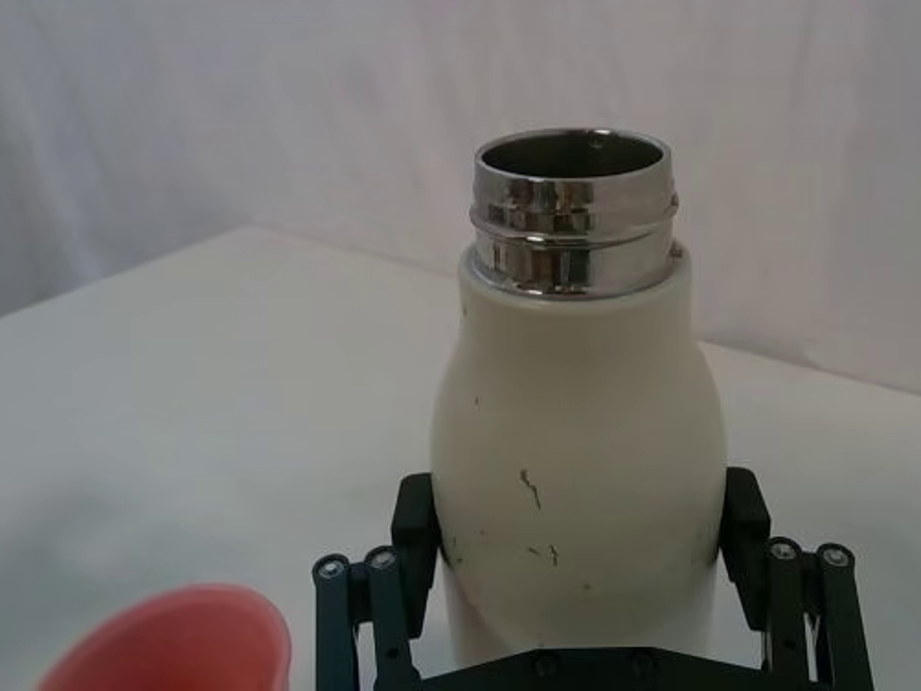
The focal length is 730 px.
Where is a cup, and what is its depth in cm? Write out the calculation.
Pixel: (206, 636)
Opposite edges: (87, 637), (289, 637)
Size in pixels = 289 - 87 = 202 px
Actual size: about 5.9 cm
Distance = focal length * actual size / size in pixels = 730 * 5.9 / 202 = 21.3 cm
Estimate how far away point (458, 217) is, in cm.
59.1
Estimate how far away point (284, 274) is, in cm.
66.6
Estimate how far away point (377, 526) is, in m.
0.365
